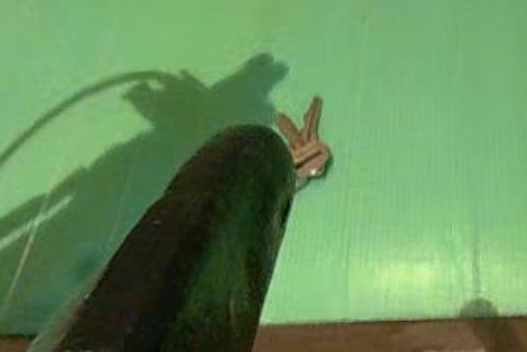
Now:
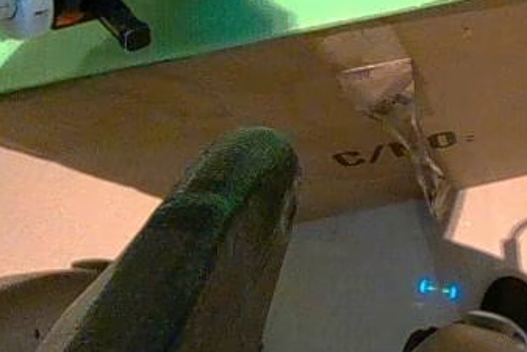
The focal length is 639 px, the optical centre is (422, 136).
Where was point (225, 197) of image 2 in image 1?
on the gripper
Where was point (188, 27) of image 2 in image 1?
hidden
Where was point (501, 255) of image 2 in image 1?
out of view
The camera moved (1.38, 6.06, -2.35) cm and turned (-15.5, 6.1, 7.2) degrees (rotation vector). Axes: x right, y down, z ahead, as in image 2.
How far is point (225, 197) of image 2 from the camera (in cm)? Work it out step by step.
Same point in image 1: it moves with the camera, so can't triangulate
Depth ~ 7.5 cm
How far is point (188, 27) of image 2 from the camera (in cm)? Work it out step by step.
Same point in image 1: hidden, so can't triangulate
Depth ~ 32.1 cm
